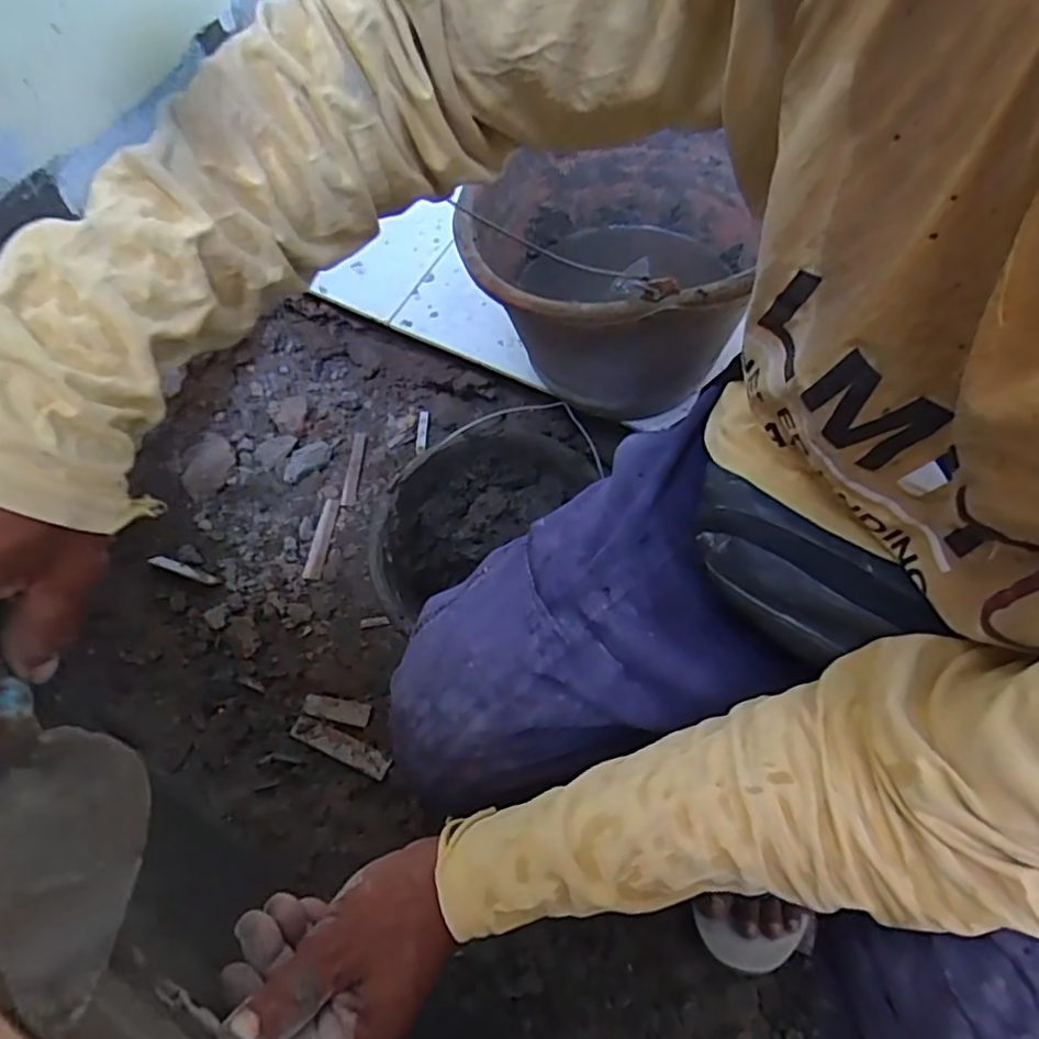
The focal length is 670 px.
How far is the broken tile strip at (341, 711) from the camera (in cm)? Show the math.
Edge pixels: (304, 702), (370, 717)
True size ≈ 7.5 cm
Size in the image = √((370 - 304)² + (717 - 702)²) = 68 px
Distance from the camera = focal length × true size / size in the image = 670 × 7.5 / 68 = 73.9 cm
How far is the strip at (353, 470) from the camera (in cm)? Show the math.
Edge pixels: (360, 432), (347, 508)
True size ≈ 9.9 cm
Size in the image = √((360 - 347)² + (508 - 432)²) = 77 px
Distance from the camera = focal length × true size / size in the image = 670 × 9.9 / 77 = 86.1 cm
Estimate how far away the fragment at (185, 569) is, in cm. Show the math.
Edge pixels: (150, 558), (220, 584)
True size ≈ 9.0 cm
Size in the image = √((220 - 150)² + (584 - 558)²) = 75 px
Distance from the camera = focal length × true size / size in the image = 670 × 9.0 / 75 = 80.4 cm
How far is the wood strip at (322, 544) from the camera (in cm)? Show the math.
Edge pixels: (333, 498), (310, 581)
True size ≈ 10.7 cm
Size in the image = √((333 - 310)² + (581 - 498)²) = 86 px
Distance from the camera = focal length × true size / size in the image = 670 × 10.7 / 86 = 83.4 cm
